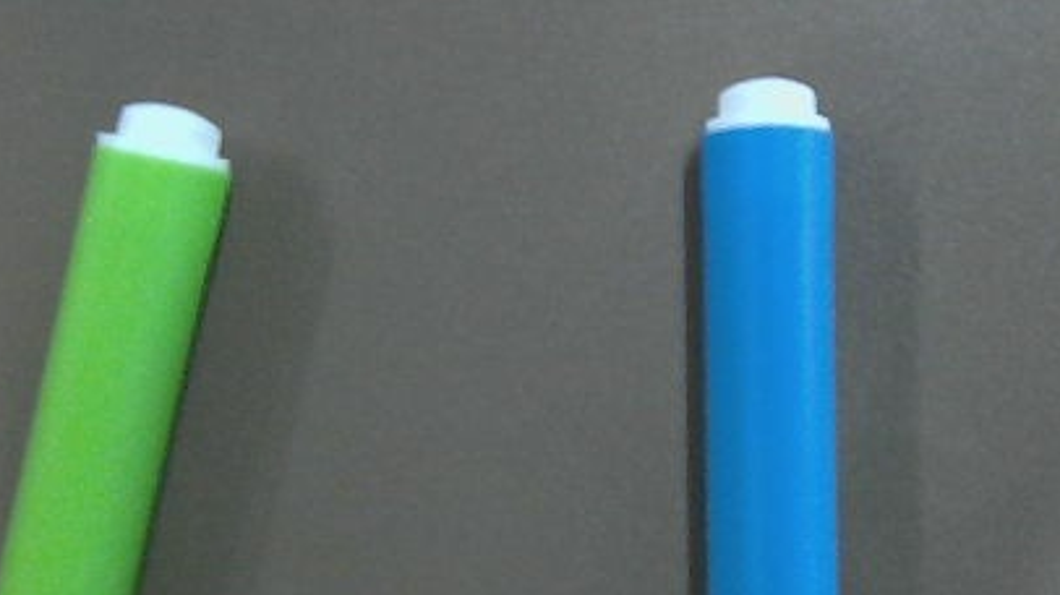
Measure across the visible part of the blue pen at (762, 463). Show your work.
Real size ≈ 1.5 cm
Edge pixels: (709, 464), (834, 462)
Size in pixels = √((834 − 709)² + (464 − 462)²) = 125 px
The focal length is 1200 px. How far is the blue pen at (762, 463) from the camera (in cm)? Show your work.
Depth = focal length × real size ÷ size in pixels = 1200 × 1.5 ÷ 125 = 14.4 cm
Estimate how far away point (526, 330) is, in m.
0.15
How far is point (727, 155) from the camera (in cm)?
14.5
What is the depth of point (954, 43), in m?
0.16
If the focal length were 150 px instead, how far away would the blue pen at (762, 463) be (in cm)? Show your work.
Depth = focal length × real size ÷ size in pixels = 150 × 1.5 ÷ 125 = 1.8 cm
